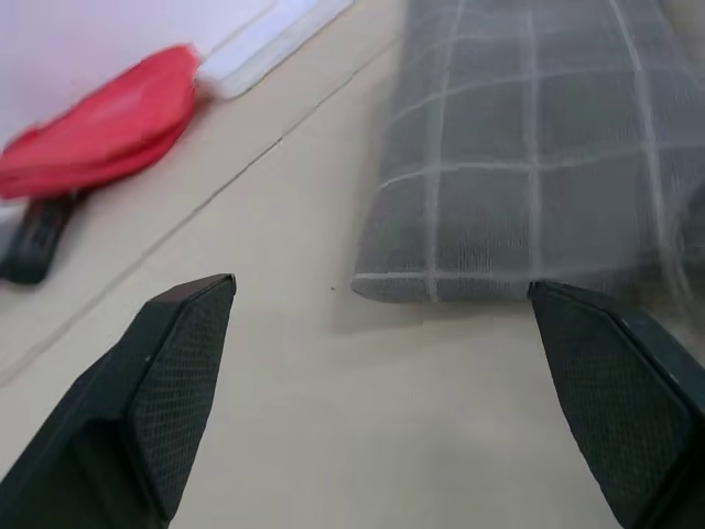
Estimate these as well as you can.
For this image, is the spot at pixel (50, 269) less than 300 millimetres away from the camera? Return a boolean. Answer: false
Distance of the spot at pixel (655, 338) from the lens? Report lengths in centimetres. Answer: 6.7 centimetres
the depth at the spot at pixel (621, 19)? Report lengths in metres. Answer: 0.188 metres
